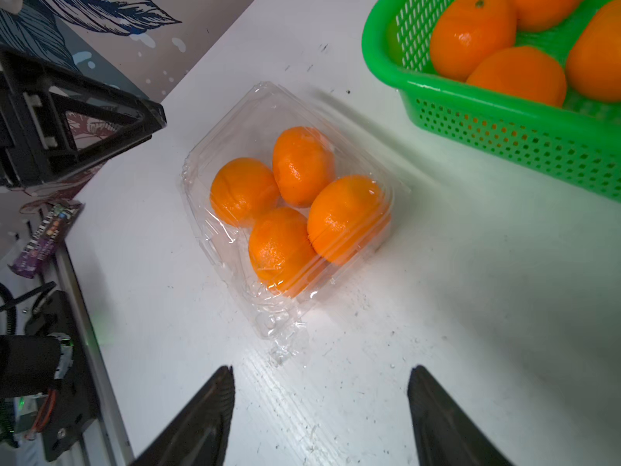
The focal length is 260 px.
Say how the jaws should travel, in their own frame, to arrive at the green basket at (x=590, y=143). Reply in plain English. It's 0.16 m right, 0.06 m up and 0.10 m forward.
